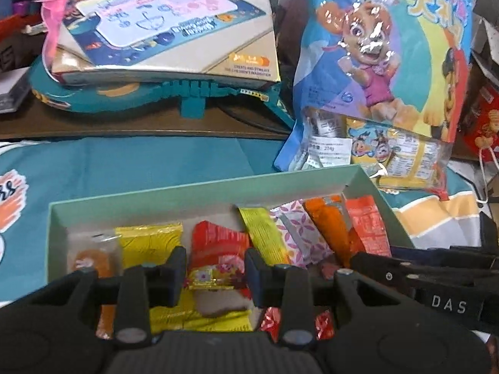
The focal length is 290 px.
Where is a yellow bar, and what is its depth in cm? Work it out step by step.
Location: (150, 242)
Endpoints: (120, 248), (181, 241)
Apparent size = √((181 − 120)² + (248 − 241)²) = 61 px
True size ≈ 6.2 cm
Distance from the camera = focal length × true size / apparent size = 290 × 6.2 / 61 = 29.5 cm
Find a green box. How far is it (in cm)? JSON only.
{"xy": [196, 190], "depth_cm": 29.3}
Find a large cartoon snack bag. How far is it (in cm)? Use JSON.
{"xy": [386, 39], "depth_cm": 30.8}
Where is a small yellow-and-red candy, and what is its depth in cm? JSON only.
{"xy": [215, 276], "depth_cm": 25.2}
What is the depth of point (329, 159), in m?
0.40
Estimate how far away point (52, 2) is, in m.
0.35
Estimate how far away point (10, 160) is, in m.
0.34
